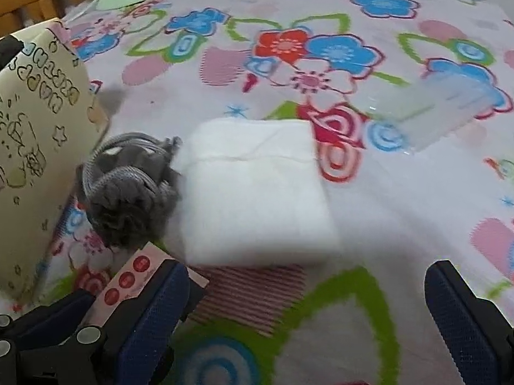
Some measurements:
Width across the white towel @ (254, 202), please. [cm] Just the number.
7.2
How far is the white towel @ (254, 202) from where the picture was taken? [cm] Just the number.
15.7
